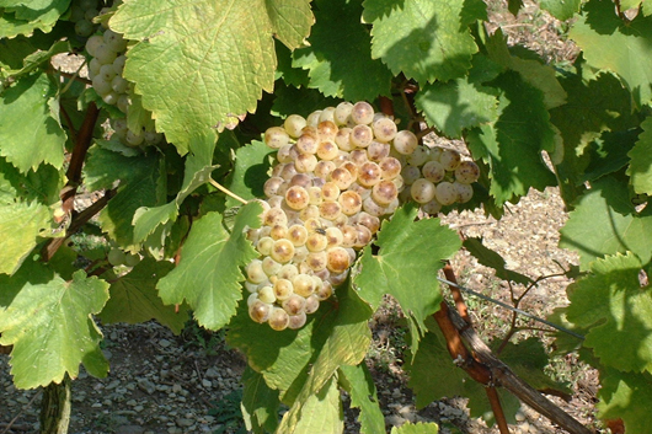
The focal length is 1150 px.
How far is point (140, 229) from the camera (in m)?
0.680
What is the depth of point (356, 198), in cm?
67.6
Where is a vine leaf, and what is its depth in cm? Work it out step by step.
Location: (407, 266)
Edges: (412, 347), (416, 208)
Size in the image = sqrt((416 - 412)^2 + (347 - 208)^2) = 139 px
True size ≈ 8.3 cm
Depth = focal length * true size / size in the image = 1150 * 8.3 / 139 = 68.7 cm
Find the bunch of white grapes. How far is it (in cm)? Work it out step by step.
Location: (333, 204)
Edges: (250, 315), (395, 123)
Size in the image = sqrt((395 - 250)^2 + (315 - 123)^2) = 241 px
True size ≈ 14.2 cm
Depth = focal length * true size / size in the image = 1150 * 14.2 / 241 = 67.8 cm
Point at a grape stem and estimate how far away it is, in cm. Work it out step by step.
Location: (226, 191)
Edges: (208, 180), (246, 203)
Size in the image = sqrt((246 - 208)^2 + (203 - 180)^2) = 44 px
True size ≈ 2.7 cm
Depth = focal length * true size / size in the image = 1150 * 2.7 / 44 = 70.6 cm
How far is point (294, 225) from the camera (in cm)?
66.4
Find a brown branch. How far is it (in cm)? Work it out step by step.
Location: (74, 176)
Edges: (48, 260), (94, 102)
Size in the image = sqrt((94 - 48)^2 + (260 - 102)^2) = 165 px
True size ≈ 11.8 cm
Depth = focal length * true size / size in the image = 1150 * 11.8 / 165 = 82.2 cm
